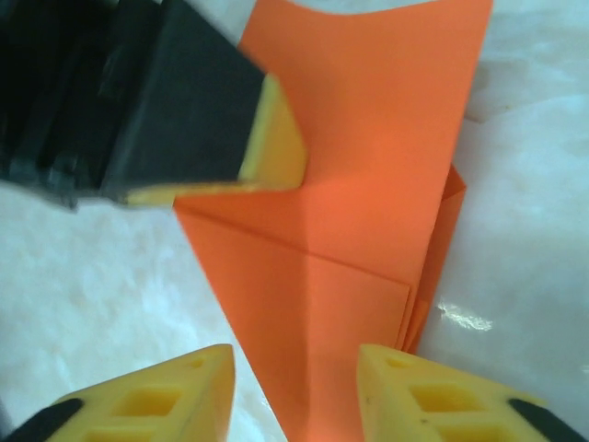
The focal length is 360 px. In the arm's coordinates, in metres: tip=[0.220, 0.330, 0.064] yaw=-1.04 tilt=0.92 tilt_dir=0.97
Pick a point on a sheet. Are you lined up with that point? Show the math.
Sheet: pixel (368, 184)
Going straight down, the gripper lands at: (346, 360)
Error right in the picture ≈ 0.016 m
Error up in the picture ≈ 0.058 m
Picture right, in the arm's axes = (cos(yaw), sin(yaw)) = (cos(-1.04), sin(-1.04)) = (0.506, -0.862)
Picture up, in the arm's axes = (-sin(yaw), cos(yaw)) = (0.862, 0.506)
Move = error right * picture right + error up * picture up = 0.016 * (0.506, -0.862) + 0.058 * (0.862, 0.506) = (0.058, 0.016) m
Goal = tip + move = (0.220, 0.330) + (0.058, 0.016) = (0.278, 0.346) m
Distance to move = sqrt(0.058^2 + 0.016^2) = 0.060 m
Lined up (within 0.02 m)? 0.060 >= 0.02, so no
